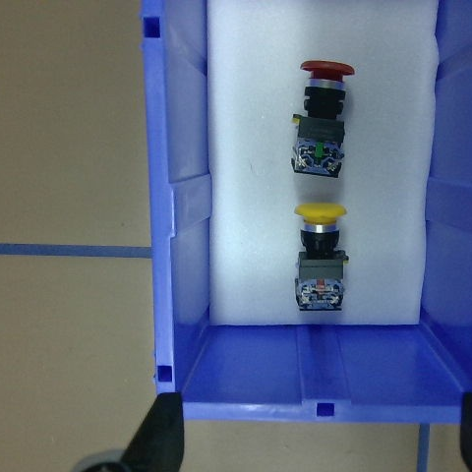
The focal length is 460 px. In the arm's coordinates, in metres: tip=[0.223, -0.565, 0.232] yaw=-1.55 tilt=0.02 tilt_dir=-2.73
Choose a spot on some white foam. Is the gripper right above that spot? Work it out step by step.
White foam: pixel (261, 39)
Where the gripper would land: (307, 283)
Gap right in the picture ≈ -0.029 m
Gap up in the picture ≈ 0.180 m
Picture right, in the arm's axes = (cos(yaw), sin(yaw)) = (cos(-1.55), sin(-1.55)) = (0.021, -1.000)
Picture up, in the arm's axes = (-sin(yaw), cos(yaw)) = (1.000, 0.021)
Move = gap right × picture right + gap up × picture up = -0.029 × (0.021, -1.000) + 0.180 × (1.000, 0.021) = (0.179, 0.033) m
Goal = tip + move = (0.223, -0.565) + (0.179, 0.033) = (0.402, -0.532) m
Distance to move = √(0.179² + 0.033²) = 0.182 m
Lined up (within 0.02 m)? 0.182 ≥ 0.02, so no
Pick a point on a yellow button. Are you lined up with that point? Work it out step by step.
Yellow button: pixel (318, 213)
Where the gripper would land: (307, 283)
Gap right in the picture ≈ 0.009 m
Gap up in the picture ≈ 0.052 m
Picture right, in the arm's axes = (cos(yaw), sin(yaw)) = (cos(-1.55), sin(-1.55)) = (0.021, -1.000)
Picture up, in the arm's axes = (-sin(yaw), cos(yaw)) = (1.000, 0.021)
Move = gap right × picture right + gap up × picture up = 0.009 × (0.021, -1.000) + 0.052 × (1.000, 0.021) = (0.052, -0.008) m
Goal = tip + move = (0.223, -0.565) + (0.052, -0.008) = (0.275, -0.573) m
Distance to move = √(0.052² + (-0.008)²) = 0.053 m
Lined up (within 0.02 m)? 0.053 ≥ 0.02, so no
